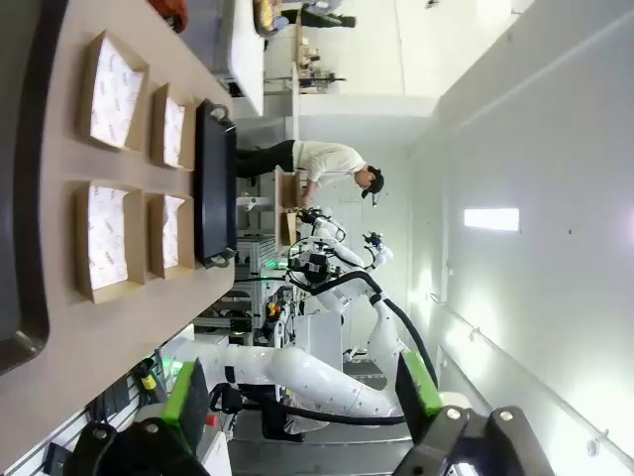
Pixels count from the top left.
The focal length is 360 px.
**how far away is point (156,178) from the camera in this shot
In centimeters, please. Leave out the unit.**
60.9

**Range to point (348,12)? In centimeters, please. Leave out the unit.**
416.6

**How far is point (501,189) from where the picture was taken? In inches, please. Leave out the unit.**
108.6

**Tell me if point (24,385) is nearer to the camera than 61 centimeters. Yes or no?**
Yes.

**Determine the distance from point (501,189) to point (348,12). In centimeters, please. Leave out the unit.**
323.7

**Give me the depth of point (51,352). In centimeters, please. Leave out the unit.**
30.9

